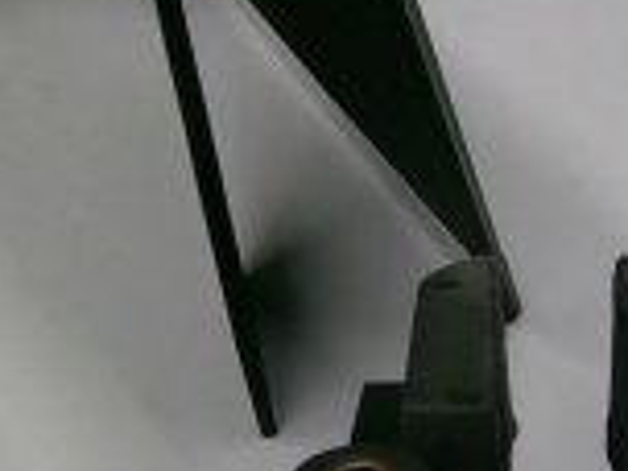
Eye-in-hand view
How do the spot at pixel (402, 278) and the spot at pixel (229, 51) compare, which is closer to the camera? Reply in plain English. That's the spot at pixel (402, 278).
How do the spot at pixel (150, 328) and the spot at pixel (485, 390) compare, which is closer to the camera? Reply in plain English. That's the spot at pixel (485, 390).
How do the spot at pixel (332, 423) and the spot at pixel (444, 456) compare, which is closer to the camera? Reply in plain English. That's the spot at pixel (444, 456).
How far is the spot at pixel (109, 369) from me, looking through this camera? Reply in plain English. Somewhere near 23.4 cm.
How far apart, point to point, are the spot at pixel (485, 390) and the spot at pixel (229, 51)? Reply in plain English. 23.2 cm
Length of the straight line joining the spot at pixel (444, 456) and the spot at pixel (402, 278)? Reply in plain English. Approximately 16.0 cm.
